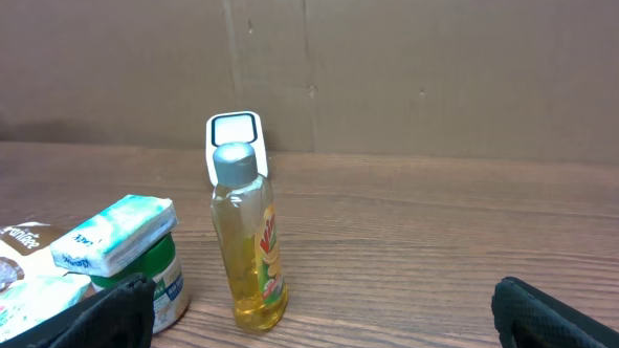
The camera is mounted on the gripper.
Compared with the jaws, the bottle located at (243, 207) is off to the left.
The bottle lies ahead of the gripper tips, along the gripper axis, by 14 cm.
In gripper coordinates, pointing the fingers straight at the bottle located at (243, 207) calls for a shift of 7 cm to the left and 6 cm down.
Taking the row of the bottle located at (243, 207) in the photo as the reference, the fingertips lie below it.
